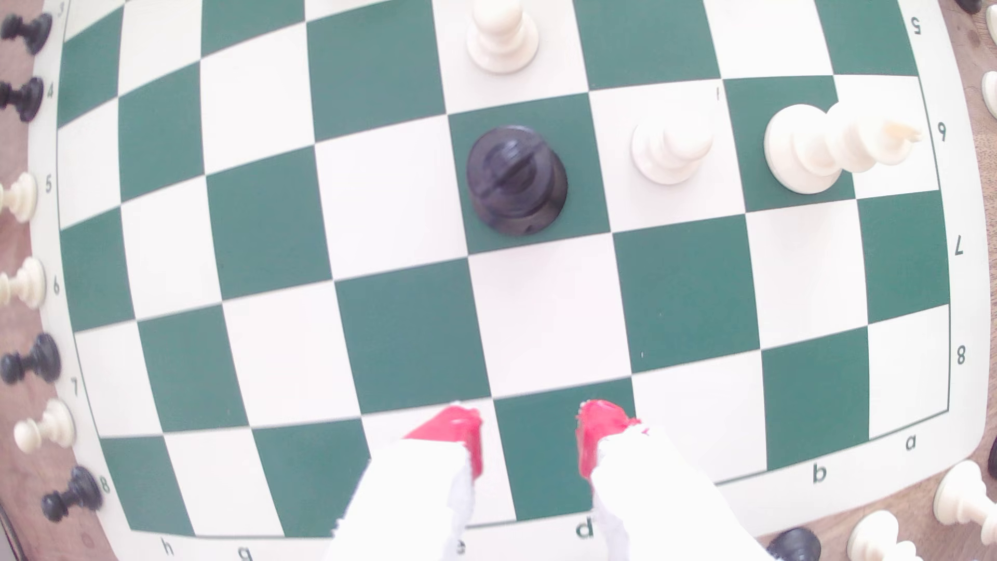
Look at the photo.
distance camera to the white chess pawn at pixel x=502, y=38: 0.136 m
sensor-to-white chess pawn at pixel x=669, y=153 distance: 0.147 m
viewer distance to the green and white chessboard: 0.165 m
